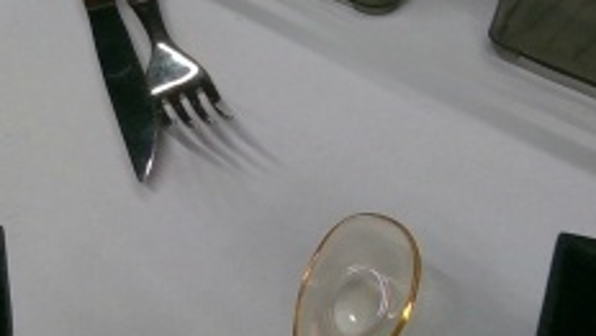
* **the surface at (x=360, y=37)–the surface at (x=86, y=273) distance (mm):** 133
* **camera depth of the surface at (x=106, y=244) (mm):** 157
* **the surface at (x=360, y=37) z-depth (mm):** 219
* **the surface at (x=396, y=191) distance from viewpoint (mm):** 169
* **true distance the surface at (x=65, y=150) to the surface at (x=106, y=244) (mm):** 46
